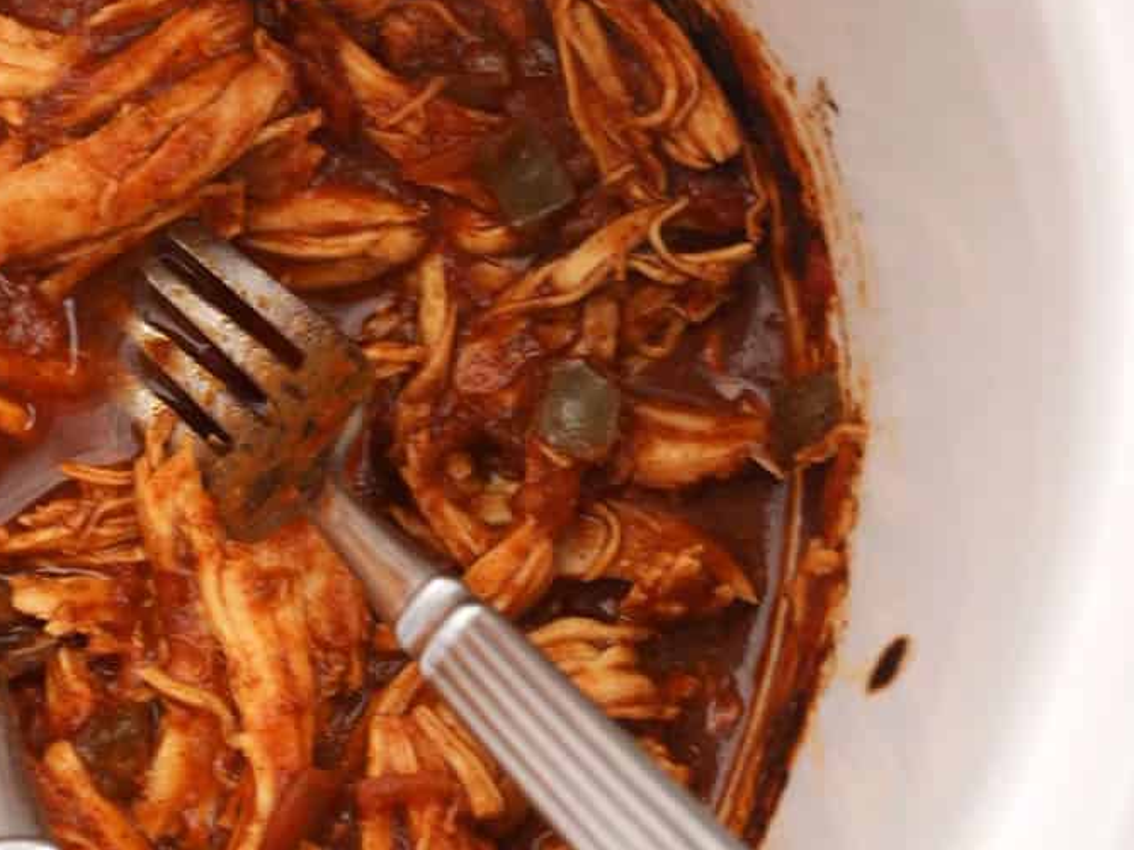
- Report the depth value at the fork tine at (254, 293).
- The fork tine at (254, 293) sits about 54 cm away.
